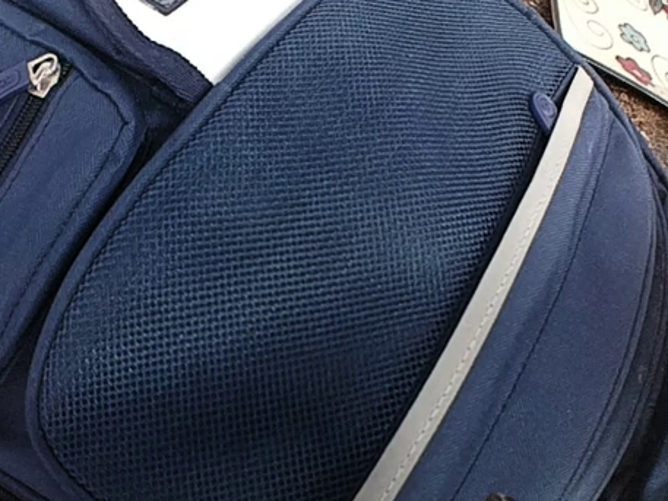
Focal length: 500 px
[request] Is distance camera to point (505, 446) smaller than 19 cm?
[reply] yes
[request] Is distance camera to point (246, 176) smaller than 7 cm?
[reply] no
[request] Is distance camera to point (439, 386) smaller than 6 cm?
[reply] no
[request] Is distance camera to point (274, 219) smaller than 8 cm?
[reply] no
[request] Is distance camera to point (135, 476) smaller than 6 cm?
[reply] no
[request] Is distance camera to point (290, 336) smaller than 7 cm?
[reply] no
